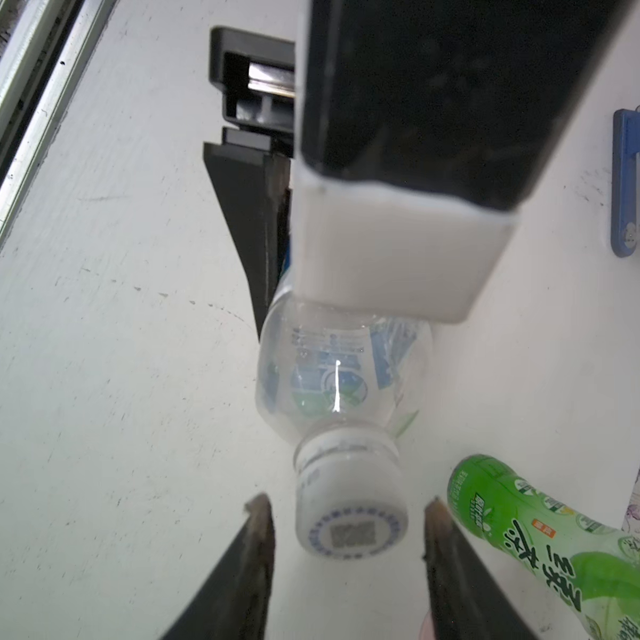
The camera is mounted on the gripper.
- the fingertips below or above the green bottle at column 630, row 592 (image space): Above.
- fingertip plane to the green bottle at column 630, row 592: 6.3 centimetres.
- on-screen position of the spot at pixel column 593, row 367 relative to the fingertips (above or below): Above.
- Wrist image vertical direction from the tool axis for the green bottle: Down.
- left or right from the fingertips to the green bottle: Right.
